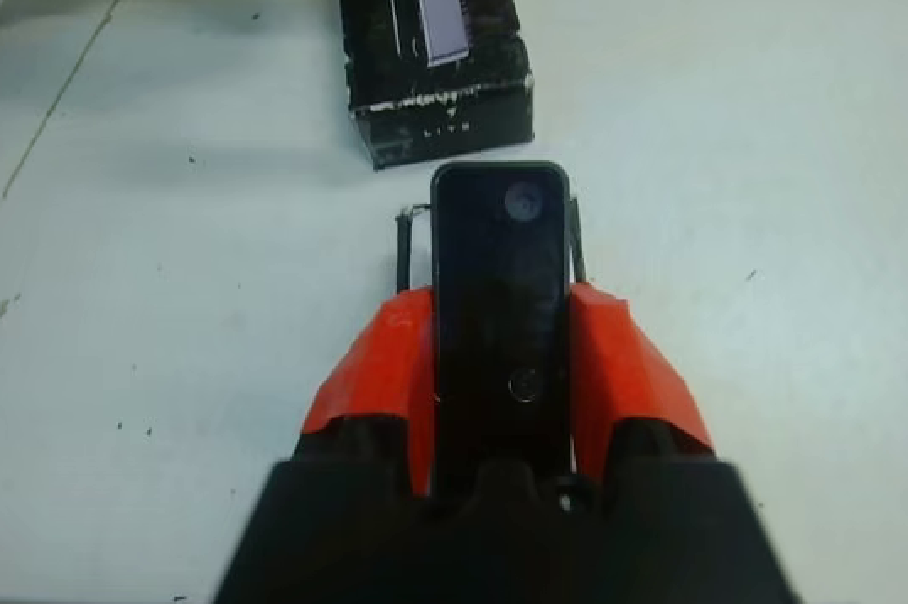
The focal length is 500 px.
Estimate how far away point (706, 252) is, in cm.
15.1
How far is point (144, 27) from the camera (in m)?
0.199
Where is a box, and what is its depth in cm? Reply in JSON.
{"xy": [437, 63], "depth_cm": 15.1}
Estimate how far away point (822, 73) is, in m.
0.169
